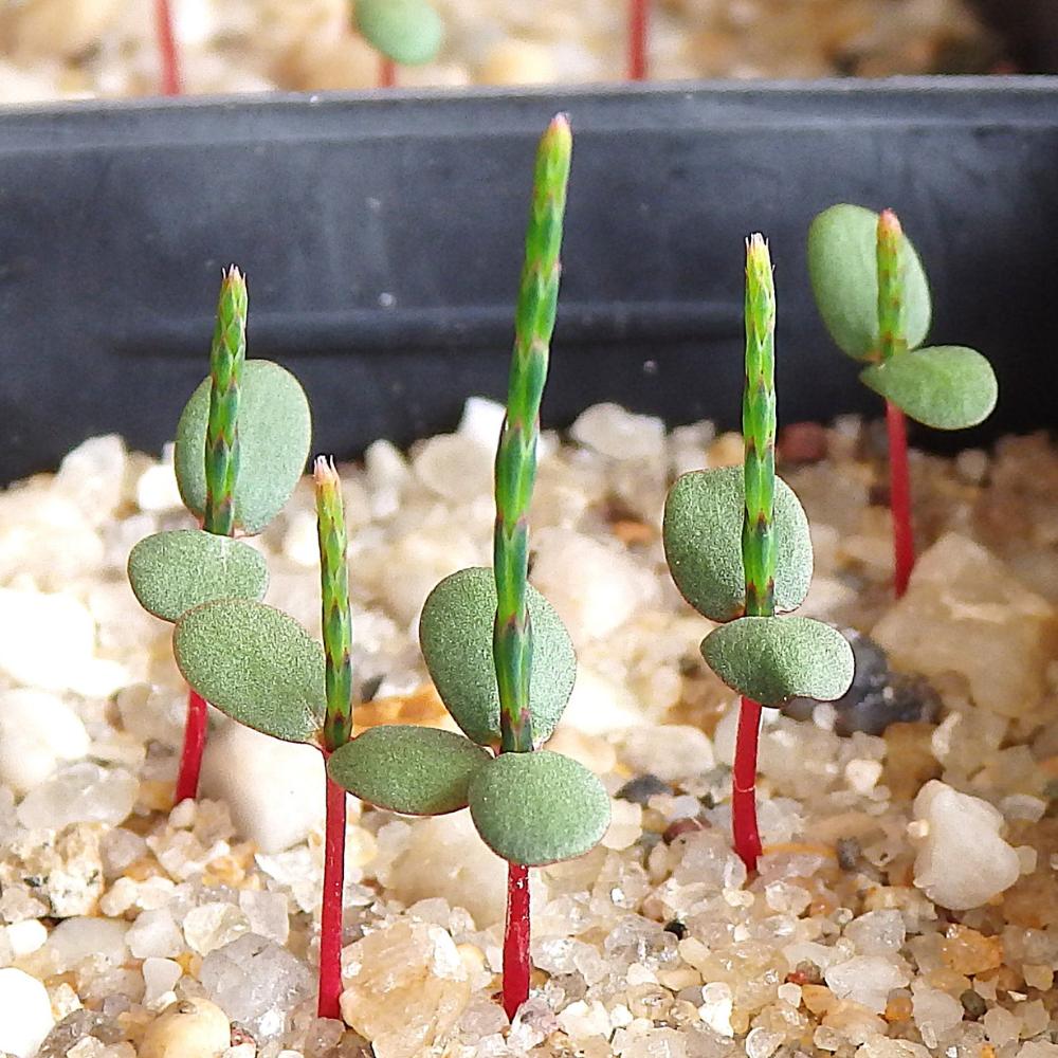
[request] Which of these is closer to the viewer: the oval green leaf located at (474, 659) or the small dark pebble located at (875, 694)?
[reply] oval green leaf
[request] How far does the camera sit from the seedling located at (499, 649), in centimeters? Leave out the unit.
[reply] 7.5
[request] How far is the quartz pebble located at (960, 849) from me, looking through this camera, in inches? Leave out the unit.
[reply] 3.7
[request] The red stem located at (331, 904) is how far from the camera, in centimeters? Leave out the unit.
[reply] 8.5
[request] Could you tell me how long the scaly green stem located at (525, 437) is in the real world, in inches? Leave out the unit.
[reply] 0.7
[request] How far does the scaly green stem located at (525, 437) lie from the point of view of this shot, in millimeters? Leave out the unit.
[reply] 71
